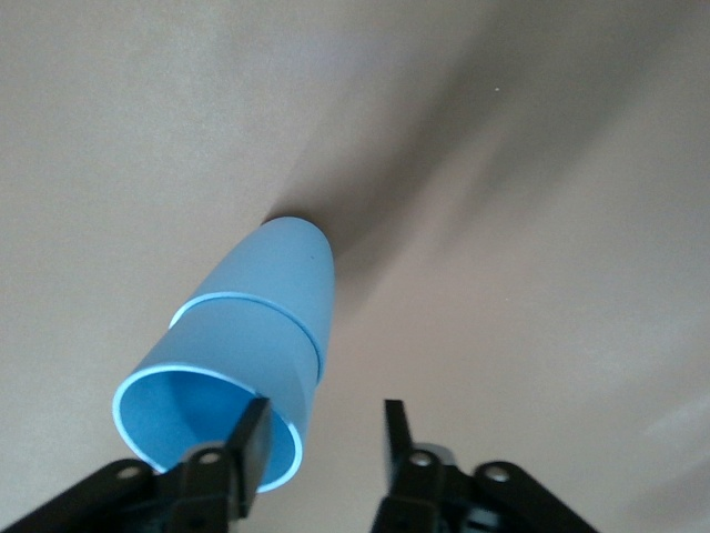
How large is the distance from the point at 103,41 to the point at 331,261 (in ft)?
0.594

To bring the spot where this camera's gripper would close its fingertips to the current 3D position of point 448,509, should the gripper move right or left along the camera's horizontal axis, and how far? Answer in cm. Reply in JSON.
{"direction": "right", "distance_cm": 3.3}

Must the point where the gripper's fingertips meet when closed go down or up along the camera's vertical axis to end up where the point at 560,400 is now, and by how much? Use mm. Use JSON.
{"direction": "down", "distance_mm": 59}

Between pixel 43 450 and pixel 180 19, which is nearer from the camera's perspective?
pixel 180 19

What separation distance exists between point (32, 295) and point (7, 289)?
1.8 cm

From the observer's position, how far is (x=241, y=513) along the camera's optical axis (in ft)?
0.400

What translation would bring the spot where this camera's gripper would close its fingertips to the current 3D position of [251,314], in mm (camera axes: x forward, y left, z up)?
(18, 34, 40)

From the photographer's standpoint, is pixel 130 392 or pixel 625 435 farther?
pixel 625 435

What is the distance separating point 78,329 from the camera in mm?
334

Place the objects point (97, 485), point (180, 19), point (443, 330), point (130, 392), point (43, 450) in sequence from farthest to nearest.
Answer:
point (43, 450) → point (443, 330) → point (180, 19) → point (130, 392) → point (97, 485)

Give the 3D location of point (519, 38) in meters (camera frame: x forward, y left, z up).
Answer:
(0.244, -0.093, 0.132)

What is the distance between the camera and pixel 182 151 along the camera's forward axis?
0.888ft

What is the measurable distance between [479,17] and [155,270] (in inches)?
10.54

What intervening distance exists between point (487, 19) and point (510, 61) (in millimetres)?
27

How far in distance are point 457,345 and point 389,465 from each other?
24.0cm

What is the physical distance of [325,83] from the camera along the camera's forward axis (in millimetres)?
253

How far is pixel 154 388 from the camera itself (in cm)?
18.4

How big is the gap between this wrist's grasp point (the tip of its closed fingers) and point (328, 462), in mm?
286

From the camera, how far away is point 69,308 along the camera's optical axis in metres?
0.325

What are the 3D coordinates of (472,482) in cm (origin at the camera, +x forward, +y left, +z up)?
(10.9, -2.9, -5.5)

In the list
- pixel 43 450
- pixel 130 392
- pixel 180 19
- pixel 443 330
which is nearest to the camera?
pixel 130 392

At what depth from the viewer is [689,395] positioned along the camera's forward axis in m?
0.385

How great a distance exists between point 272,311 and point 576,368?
0.293m

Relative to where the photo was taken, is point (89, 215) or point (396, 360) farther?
point (396, 360)

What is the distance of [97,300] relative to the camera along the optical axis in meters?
0.322

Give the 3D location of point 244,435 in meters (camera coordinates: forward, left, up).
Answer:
(0.131, 0.035, -0.051)

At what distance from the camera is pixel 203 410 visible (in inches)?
7.79
